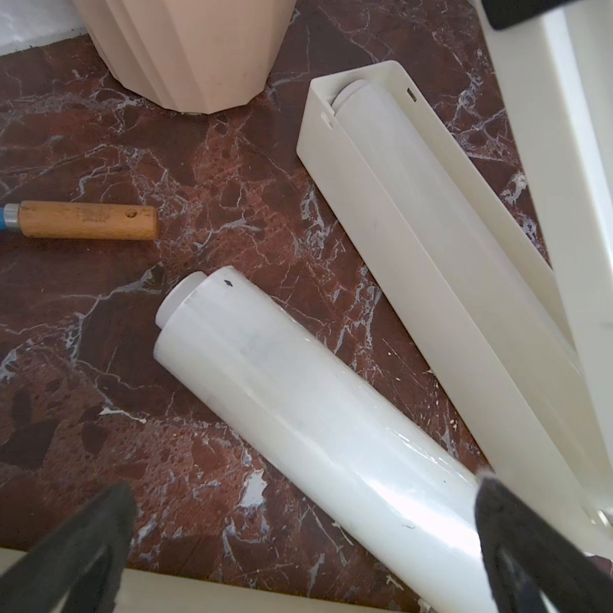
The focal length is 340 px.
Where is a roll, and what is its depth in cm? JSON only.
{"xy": [374, 471], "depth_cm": 17.5}
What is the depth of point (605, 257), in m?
0.130
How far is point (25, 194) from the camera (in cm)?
24.2
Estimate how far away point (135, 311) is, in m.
0.232
